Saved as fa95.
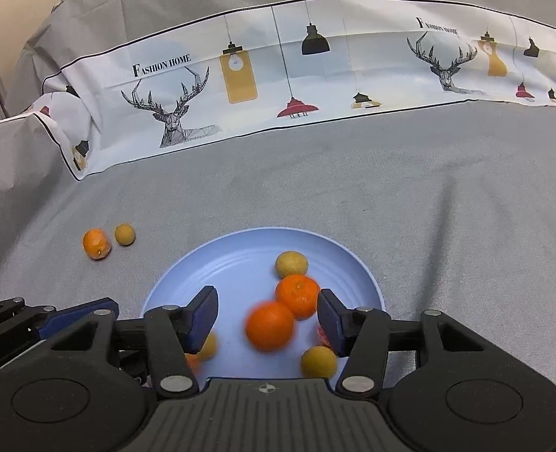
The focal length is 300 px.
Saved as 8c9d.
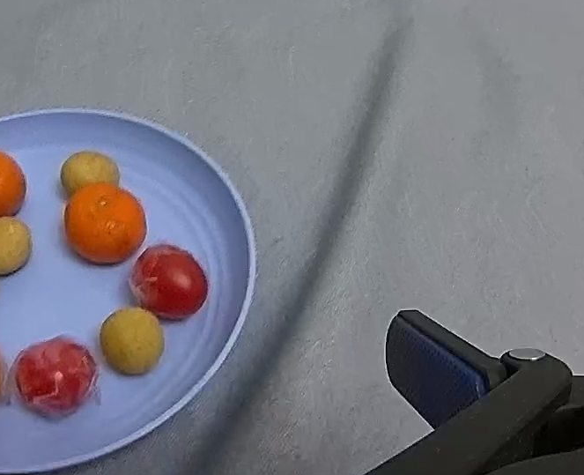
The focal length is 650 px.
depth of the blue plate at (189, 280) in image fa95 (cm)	28.5
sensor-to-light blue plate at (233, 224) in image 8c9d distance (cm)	29.7
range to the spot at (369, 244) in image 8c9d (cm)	31.2
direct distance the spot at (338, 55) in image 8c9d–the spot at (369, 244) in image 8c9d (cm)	15.2
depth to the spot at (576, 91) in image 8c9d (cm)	39.6
